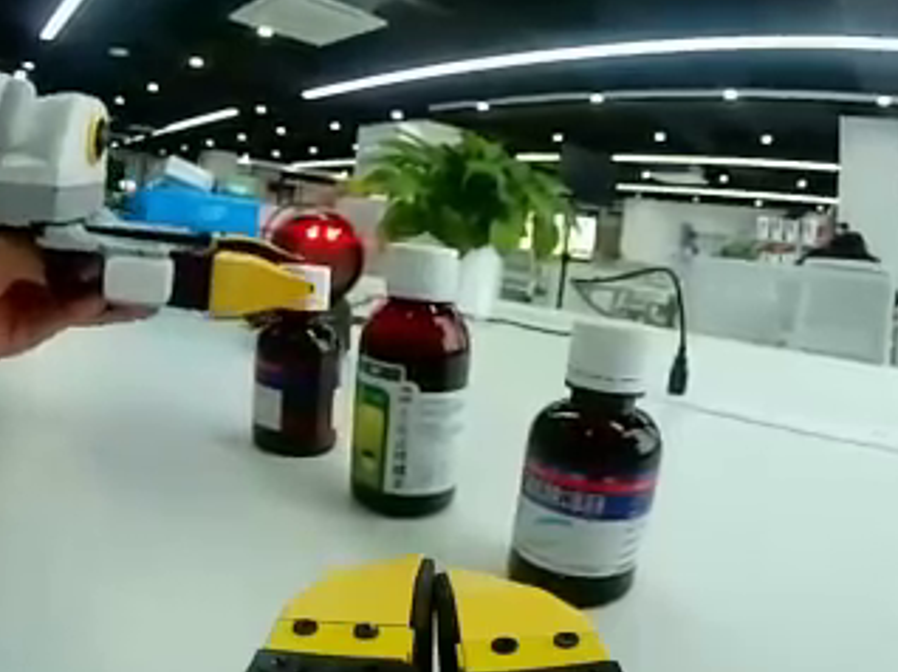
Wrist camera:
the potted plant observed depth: 95.5 cm
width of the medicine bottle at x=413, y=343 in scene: 4.6 cm
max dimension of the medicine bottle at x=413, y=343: 11.8 cm
